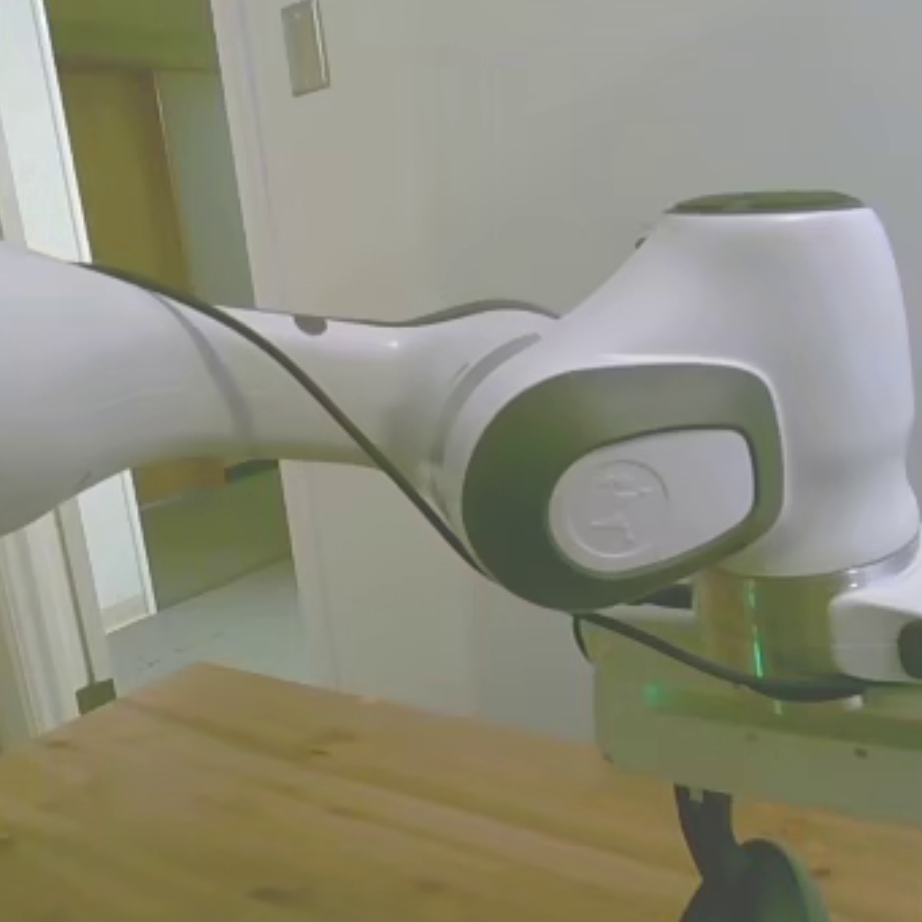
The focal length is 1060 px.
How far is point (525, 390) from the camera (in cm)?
34.8
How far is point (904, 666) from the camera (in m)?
0.380
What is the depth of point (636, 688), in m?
0.477
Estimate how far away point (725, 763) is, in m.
0.465
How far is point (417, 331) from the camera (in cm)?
45.7
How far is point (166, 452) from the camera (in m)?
0.431
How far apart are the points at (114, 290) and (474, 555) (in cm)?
16.0
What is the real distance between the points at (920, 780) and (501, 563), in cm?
19.6
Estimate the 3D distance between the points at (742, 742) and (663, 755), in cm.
4.0
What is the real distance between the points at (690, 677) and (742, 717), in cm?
2.6
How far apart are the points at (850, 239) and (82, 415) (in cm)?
25.9
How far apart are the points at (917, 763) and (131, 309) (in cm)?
34.5
